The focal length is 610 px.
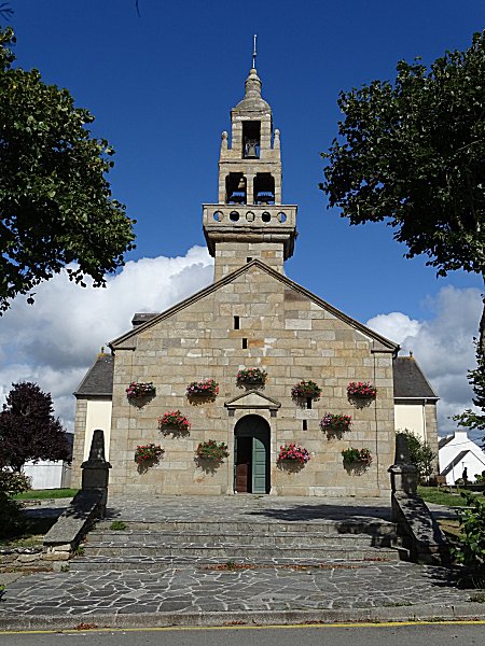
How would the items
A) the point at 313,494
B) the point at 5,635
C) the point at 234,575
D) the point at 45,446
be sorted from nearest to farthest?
the point at 5,635
the point at 234,575
the point at 313,494
the point at 45,446

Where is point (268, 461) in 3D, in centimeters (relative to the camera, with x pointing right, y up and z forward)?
(90, -473, 2084)

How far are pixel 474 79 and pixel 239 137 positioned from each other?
1766cm

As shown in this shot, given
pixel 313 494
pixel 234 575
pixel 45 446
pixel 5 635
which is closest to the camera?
pixel 5 635

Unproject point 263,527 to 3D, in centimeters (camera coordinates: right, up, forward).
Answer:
(44, -429, 1282)

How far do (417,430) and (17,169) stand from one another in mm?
32166

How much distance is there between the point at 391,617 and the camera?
301 inches

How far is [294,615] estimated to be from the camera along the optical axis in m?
7.61

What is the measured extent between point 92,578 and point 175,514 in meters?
5.10

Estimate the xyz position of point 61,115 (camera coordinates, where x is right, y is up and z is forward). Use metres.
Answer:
(-3.20, 3.68, 10.80)

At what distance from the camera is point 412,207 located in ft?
39.2

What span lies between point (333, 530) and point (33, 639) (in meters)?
7.24

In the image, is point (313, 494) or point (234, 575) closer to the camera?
point (234, 575)

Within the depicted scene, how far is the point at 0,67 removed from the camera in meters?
10.5

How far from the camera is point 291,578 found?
32.0 ft

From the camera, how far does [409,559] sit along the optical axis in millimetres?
11227

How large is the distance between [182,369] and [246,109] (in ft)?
42.9

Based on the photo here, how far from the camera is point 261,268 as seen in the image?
22.5m

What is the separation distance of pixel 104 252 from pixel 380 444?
12725mm

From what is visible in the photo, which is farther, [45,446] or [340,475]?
[45,446]

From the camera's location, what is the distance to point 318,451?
67.9ft

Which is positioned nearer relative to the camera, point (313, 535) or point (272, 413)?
point (313, 535)

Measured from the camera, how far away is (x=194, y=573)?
397 inches
